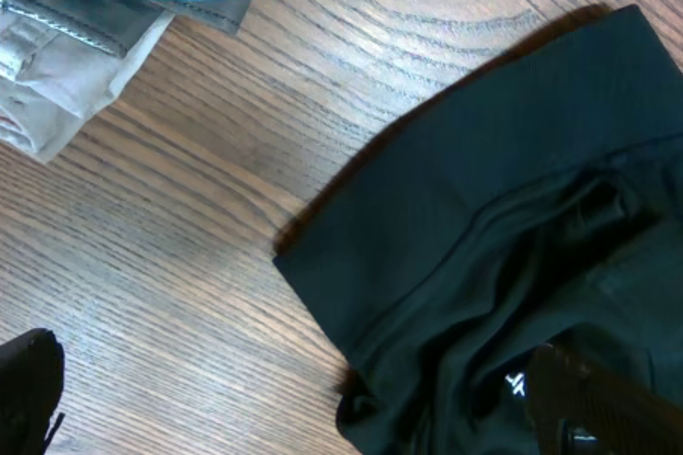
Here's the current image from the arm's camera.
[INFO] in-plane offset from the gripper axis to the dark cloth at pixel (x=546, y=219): 109mm to the right, 36mm down
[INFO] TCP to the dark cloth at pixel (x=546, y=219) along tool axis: 114mm
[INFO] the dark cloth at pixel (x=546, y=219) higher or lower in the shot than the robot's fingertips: higher
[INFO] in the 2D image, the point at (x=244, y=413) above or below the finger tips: below
